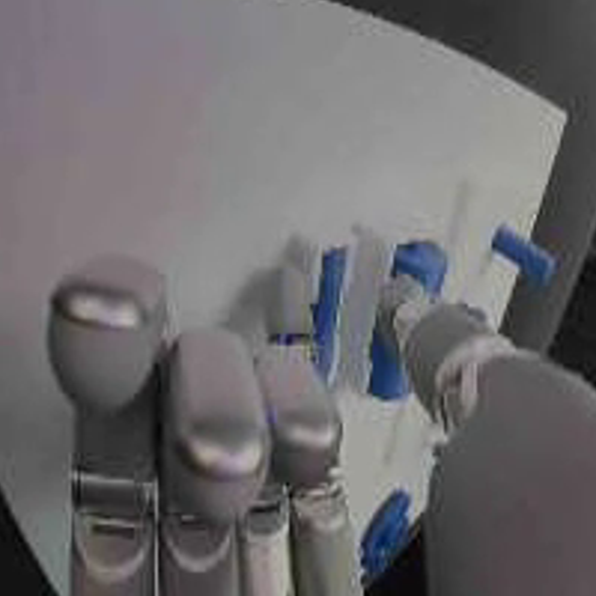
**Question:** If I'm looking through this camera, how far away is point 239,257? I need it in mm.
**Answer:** ~131 millimeters

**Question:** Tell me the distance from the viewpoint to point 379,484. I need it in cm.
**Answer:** ~27.9 centimeters

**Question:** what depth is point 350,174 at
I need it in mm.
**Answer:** ~148 millimeters

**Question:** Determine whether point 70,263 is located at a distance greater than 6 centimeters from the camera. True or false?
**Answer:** True

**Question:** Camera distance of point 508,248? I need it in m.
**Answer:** ~0.234 meters

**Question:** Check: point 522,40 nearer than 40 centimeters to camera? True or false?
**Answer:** True

